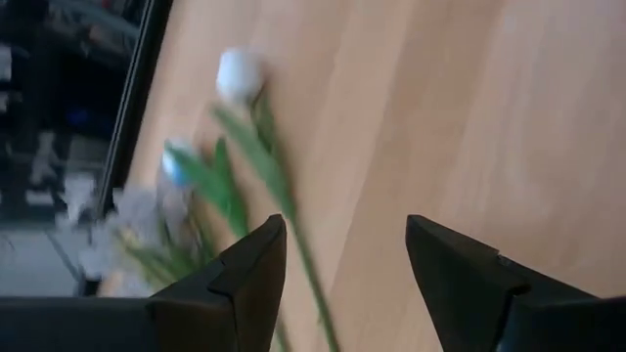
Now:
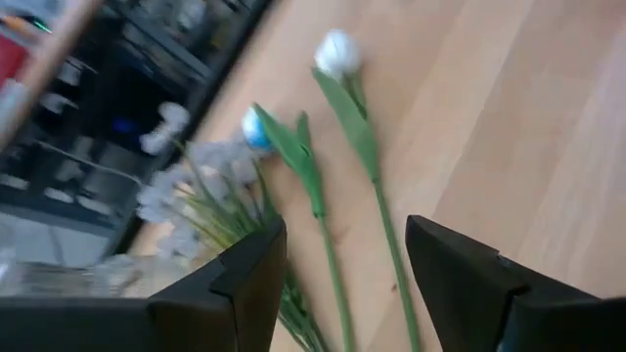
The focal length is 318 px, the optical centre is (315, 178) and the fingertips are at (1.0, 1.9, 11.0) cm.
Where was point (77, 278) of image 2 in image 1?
out of view
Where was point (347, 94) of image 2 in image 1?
[252, 125]
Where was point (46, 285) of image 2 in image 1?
out of view
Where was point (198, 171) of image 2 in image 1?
[131, 220]
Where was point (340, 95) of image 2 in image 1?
[244, 130]
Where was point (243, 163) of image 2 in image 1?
[172, 203]
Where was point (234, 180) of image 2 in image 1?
[167, 222]
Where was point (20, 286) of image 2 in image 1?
out of view
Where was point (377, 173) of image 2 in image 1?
[291, 206]
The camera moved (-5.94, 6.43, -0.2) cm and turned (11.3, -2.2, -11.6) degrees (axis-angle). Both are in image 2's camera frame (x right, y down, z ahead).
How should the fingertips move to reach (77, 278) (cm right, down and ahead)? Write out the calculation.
Same point in image 1: out of view, so can't triangulate
Depth by eye: about 21.2 cm
Right of the camera: about -16.1 cm
Down from the camera: about 6.7 cm
Offset = (right, down, depth) - fingertips = (-16.1, 6.7, 21.2) - (1.0, 1.9, 11.0) = (-17.1, 4.8, 10.2) cm
Is that point where the fingertips would close? no
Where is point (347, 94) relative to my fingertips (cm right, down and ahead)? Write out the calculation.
Same point in image 1: (252, 125)
Lens distortion: small
Corrected for the turn = (252, 125) rotated by (-11.3, 2.2, 11.6) degrees = (271, 178)
Parallax in y = 178 - 94 = 84 px
Pixels from centre = 178 - 178 = 0 px
Depth = (focal length * move down - pixels from centre * move ahead) / parallax = (318 * 6.43 - 0 * (-0.2)) / 84 = (2044.74 - 0) / 84 = 2044.74 / 84 = 24.3 cm
Right of the camera = (x - centre x) * depth / focal length = (347 - 315) * 24.3 / 318 = 2.4 cm
Down from the camera = (y - centre y) * depth / focal length = (94 - 178) * 24.3 / 318 = -6.4 cm
Offset = (right, down, depth) - fingertips = (2.4, -6.4, 24.3) - (1.0, 1.9, 11.0) = (1.4, -8.3, 13.3) cm
Is that point where the fingertips would close? no
